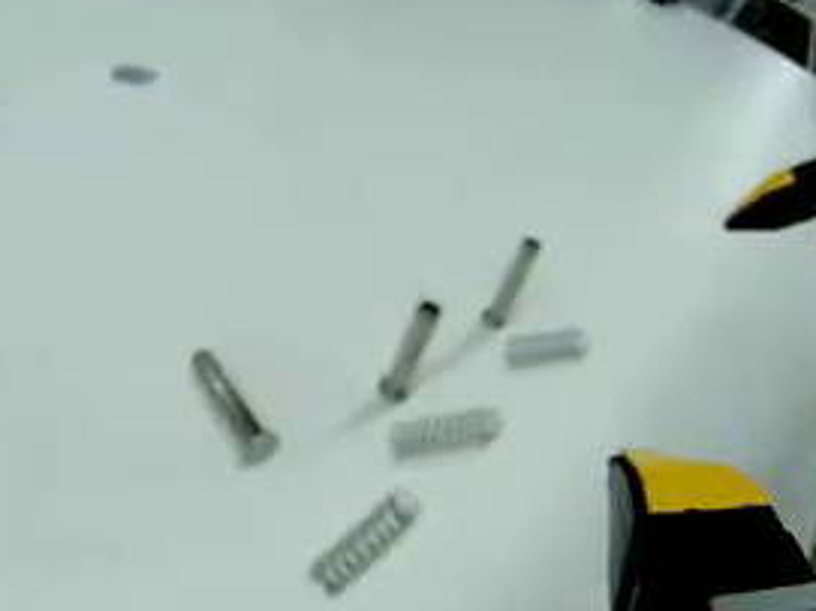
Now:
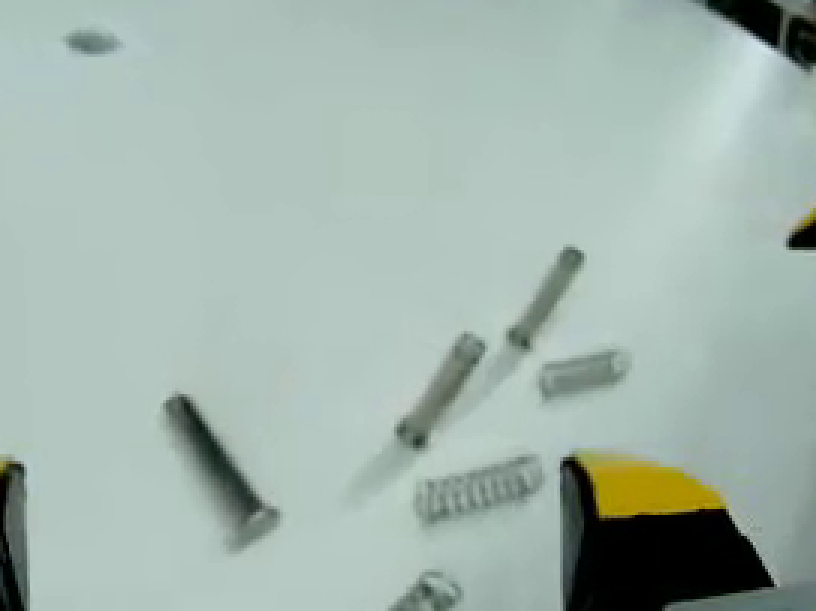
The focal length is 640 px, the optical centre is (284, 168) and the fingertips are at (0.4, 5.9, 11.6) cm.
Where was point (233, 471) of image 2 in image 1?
[243, 406]
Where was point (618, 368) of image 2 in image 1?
[582, 346]
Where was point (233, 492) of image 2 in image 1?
[242, 422]
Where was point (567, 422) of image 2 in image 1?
[530, 387]
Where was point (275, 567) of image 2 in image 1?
[273, 484]
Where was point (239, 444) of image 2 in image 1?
[249, 386]
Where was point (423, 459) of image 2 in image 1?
[400, 407]
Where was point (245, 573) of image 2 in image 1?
[248, 489]
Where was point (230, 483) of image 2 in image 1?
[240, 416]
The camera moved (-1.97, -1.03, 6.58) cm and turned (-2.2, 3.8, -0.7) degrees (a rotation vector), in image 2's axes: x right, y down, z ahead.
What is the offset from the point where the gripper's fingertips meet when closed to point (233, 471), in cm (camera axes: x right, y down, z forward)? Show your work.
Match in image 1: (243, 406)
Lens distortion: too large to triangulate
Depth by eye ≈ 19.6 cm
Right of the camera ≈ -1.7 cm
Down from the camera ≈ 10.1 cm
From the fingertips = (right, down, depth) − fingertips = (-1.7, 10.1, 19.6) − (0.4, 5.9, 11.6) = (-2.1, 4.2, 8.0) cm
Would the fingertips close on that exact spot? no
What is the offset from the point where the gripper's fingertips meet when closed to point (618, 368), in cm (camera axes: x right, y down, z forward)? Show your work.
Match in image 1: (582, 346)
Lens distortion: too large to triangulate
Depth by eye ≈ 27.3 cm
Right of the camera ≈ 16.4 cm
Down from the camera ≈ 9.9 cm
From the fingertips = (right, down, depth) − fingertips = (16.4, 9.9, 27.3) − (0.4, 5.9, 11.6) = (16.0, 4.0, 15.7) cm
Would the fingertips close on that exact spot? no
